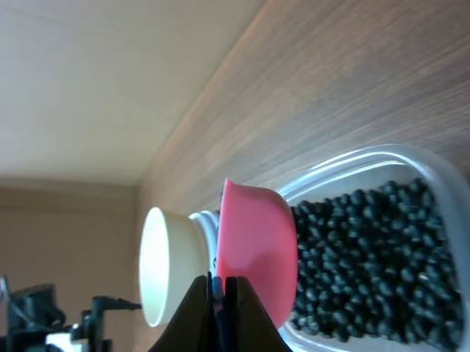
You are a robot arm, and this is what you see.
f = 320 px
Only counting the approach direction, the pink scoop is forward of the fingertip plane by 2.5 cm.
